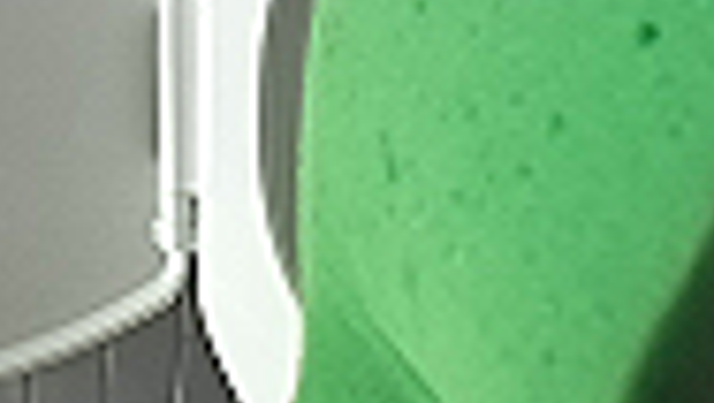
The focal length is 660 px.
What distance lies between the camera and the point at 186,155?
42.4 centimetres

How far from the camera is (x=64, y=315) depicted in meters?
0.43

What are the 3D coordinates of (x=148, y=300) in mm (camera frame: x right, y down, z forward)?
(-132, 63, 444)

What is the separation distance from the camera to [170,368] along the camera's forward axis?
83.9 cm

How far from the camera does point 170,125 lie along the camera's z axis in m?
0.42

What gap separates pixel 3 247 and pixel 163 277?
9.2 cm

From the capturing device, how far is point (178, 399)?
2.821ft

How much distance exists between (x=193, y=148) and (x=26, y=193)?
3.96 inches

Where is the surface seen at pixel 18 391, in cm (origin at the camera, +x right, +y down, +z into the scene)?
(-35.7, 20.2, 75.5)

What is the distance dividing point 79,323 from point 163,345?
40.3 cm

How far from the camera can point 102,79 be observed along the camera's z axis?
419 mm

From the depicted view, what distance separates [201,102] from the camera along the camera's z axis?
407 mm

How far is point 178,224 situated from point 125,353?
42.6cm

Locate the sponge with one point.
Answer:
(626, 140)

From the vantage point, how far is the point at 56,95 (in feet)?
1.35
